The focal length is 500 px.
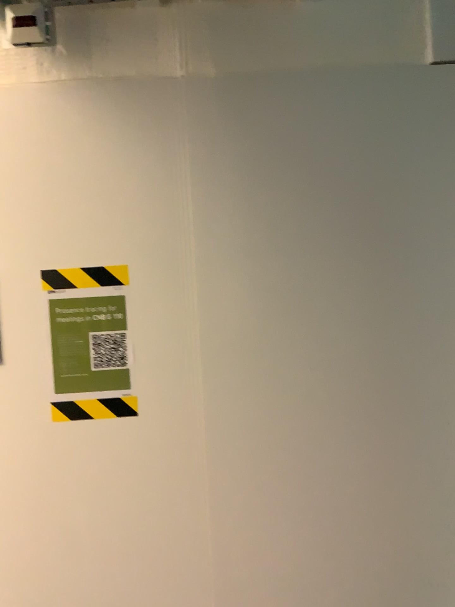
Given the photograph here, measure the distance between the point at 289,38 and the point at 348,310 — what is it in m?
0.67

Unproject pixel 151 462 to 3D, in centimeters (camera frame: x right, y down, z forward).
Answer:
(-18, 41, 124)

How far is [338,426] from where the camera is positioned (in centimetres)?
123

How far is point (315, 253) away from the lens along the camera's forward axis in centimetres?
121

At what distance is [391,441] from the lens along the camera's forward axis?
123 centimetres

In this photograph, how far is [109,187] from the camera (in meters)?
1.21

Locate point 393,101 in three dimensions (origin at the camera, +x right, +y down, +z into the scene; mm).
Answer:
(396, -462, 1196)

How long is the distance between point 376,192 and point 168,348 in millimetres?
626

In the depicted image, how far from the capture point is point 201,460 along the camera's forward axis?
1.24 meters

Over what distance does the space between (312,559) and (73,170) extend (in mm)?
1109

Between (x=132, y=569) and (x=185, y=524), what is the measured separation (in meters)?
0.17

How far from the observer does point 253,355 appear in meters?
1.23

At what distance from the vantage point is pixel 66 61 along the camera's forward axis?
123 cm

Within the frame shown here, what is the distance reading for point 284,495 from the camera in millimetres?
1233

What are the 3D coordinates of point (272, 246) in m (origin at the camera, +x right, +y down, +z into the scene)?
(0.11, -0.12, 1.22)

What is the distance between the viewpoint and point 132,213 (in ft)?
3.99

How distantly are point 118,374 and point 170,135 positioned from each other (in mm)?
590

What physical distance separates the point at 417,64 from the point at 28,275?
3.48ft
